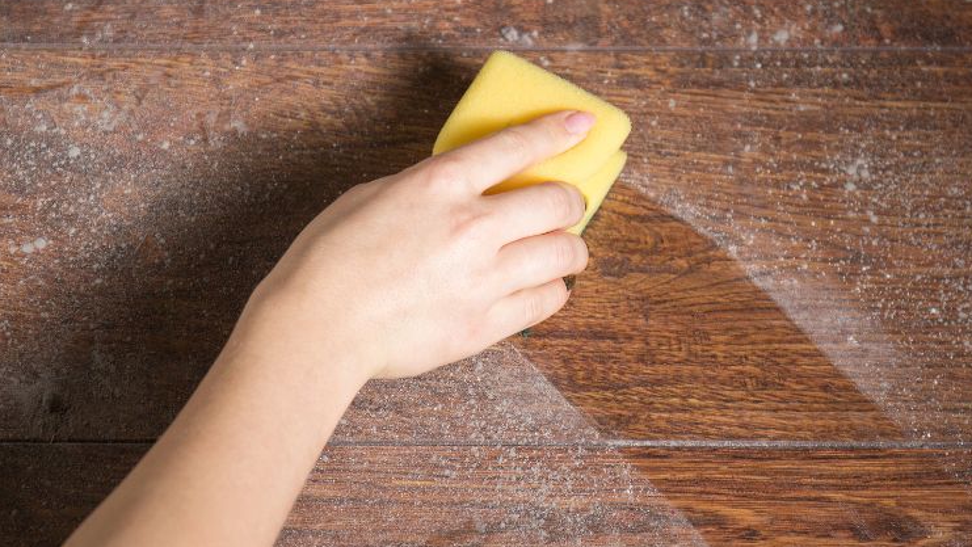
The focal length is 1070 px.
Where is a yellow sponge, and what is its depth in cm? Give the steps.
Location: (530, 101)
Edge pixels: (468, 88), (621, 169)
Size in the image = sqrt((621 - 468)^2 + (169 - 88)^2) = 173 px
Actual size: about 7.5 cm
Distance from the camera = focal length * actual size / size in the image = 1070 * 7.5 / 173 = 46.4 cm
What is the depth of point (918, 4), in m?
0.53
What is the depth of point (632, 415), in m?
0.49
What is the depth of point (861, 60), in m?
0.52
